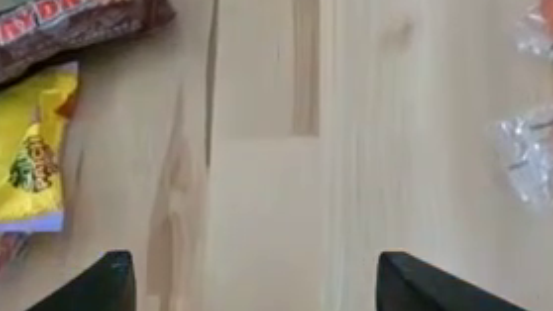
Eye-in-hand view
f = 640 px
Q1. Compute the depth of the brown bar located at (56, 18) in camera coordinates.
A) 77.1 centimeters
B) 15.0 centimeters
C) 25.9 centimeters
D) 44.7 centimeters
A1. C

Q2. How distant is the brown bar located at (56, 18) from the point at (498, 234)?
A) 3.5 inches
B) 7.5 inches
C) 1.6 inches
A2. B

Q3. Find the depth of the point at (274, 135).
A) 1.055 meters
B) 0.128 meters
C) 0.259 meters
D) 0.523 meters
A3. C

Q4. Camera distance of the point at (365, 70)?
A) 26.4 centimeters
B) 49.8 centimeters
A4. A

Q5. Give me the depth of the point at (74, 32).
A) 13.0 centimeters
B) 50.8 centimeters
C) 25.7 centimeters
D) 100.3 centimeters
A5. C

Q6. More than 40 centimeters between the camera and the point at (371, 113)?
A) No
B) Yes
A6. A

